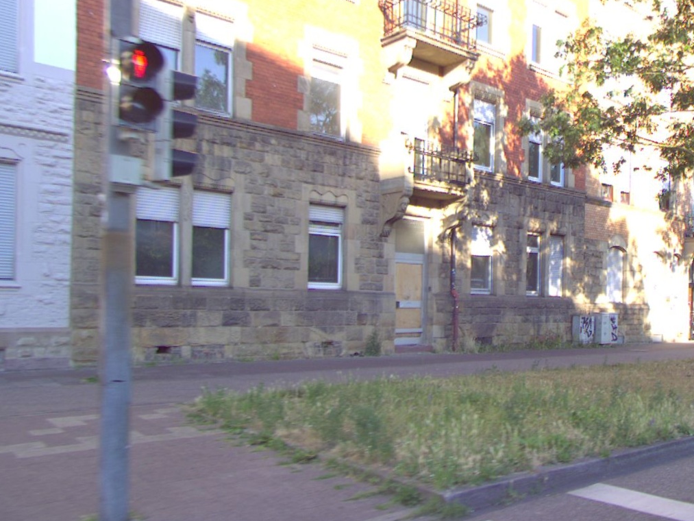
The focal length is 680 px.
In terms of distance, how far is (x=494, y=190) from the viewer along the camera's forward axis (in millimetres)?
19739

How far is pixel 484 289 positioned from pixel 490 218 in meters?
2.03

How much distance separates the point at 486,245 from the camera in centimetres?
1971

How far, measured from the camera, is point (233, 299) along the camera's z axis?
1506cm

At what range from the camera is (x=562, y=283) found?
71.1 ft

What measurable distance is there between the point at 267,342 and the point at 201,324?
5.01 ft

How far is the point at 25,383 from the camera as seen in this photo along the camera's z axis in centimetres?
1116

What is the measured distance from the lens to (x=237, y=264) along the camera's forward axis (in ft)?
50.1

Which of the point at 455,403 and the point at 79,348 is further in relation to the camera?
the point at 79,348

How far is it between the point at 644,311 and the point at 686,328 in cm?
329

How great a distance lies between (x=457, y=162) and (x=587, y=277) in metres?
7.29

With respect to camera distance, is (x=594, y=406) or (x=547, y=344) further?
(x=547, y=344)

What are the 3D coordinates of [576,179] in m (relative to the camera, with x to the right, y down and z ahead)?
(7.64, -2.63, 21.95)

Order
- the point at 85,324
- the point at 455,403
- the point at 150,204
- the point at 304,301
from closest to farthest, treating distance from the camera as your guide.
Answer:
1. the point at 455,403
2. the point at 85,324
3. the point at 150,204
4. the point at 304,301

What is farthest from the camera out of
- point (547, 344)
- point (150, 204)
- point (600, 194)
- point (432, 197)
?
point (600, 194)

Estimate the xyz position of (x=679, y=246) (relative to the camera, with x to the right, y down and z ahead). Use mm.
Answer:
(13205, -607, 25560)

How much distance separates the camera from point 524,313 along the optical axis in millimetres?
20219

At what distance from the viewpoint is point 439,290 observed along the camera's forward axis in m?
18.4

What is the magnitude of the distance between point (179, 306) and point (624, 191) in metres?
17.2

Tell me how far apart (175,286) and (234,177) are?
2.63 metres

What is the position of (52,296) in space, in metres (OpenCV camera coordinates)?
(-5.22, 0.66, 13.29)

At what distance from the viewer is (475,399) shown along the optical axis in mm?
8686

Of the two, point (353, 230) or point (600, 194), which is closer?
point (353, 230)
